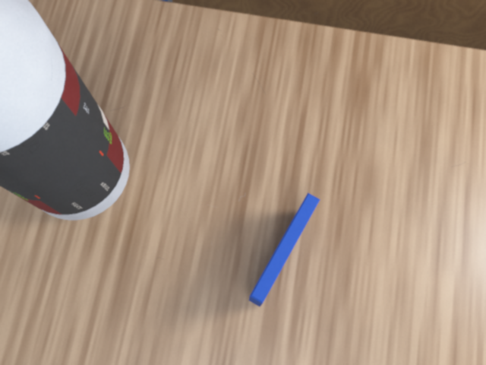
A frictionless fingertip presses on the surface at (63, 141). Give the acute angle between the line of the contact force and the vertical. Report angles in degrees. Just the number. 90
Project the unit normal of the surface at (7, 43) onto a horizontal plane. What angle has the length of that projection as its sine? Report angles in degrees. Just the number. 64
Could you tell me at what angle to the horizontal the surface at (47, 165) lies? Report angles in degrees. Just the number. 90
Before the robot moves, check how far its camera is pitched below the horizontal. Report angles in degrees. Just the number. 74
